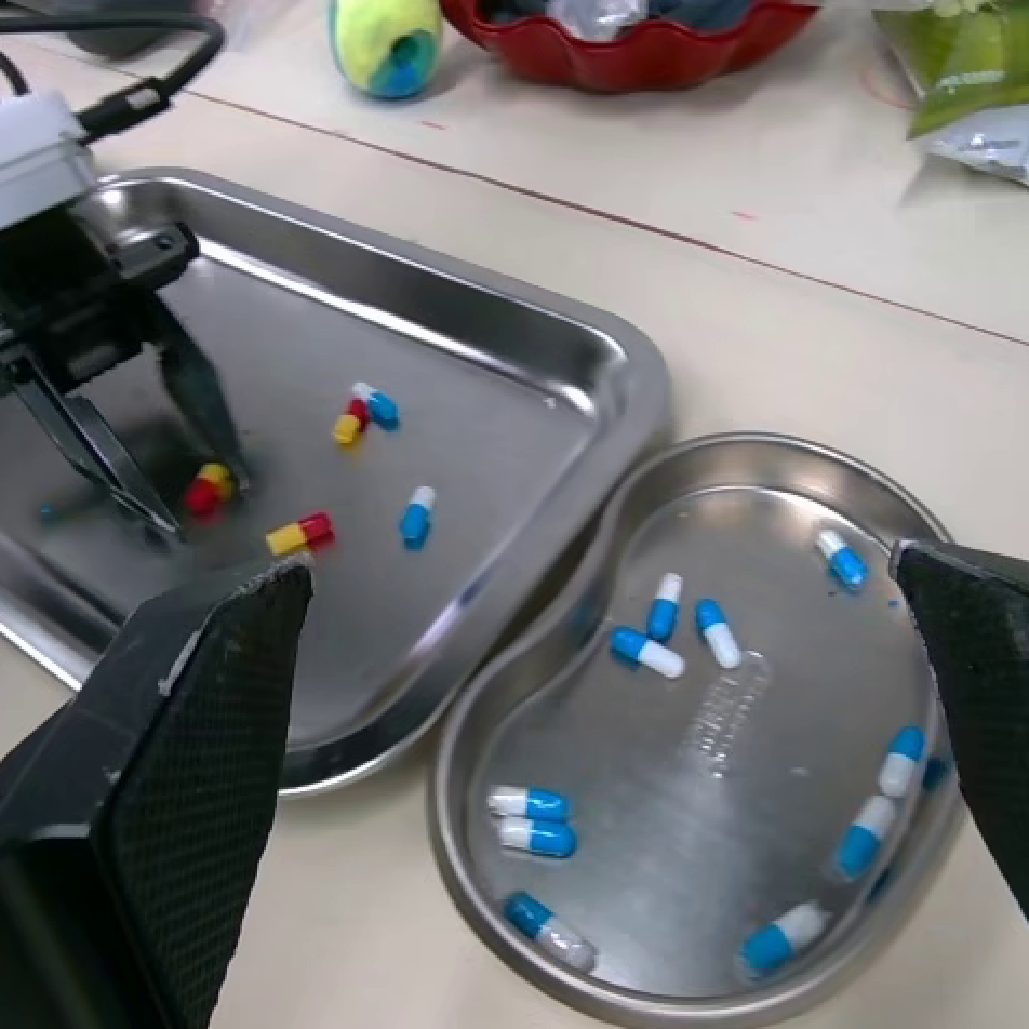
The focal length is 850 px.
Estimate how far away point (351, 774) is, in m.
0.203
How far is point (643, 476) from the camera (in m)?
0.264
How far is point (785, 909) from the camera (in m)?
0.197
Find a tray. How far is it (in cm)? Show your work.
Location: (714, 787)
Opposite edges: (549, 609), (921, 891)
Span in pixels = sqrt((921 - 549)^2 + (891 - 609)^2) = 467 px
Physical span ≈ 11.2 cm
Depth = focal length * physical span / span in pixels = 850 * 11.2 / 467 = 20.4 cm
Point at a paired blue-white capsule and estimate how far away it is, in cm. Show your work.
Location: (522, 909)
Opposite edges: (508, 898), (591, 968)
Span in pixels = sqrt((591 - 508)^2 + (968 - 898)^2) = 109 px
Physical span ≈ 2.4 cm
Depth = focal length * physical span / span in pixels = 850 * 2.4 / 109 = 18.7 cm
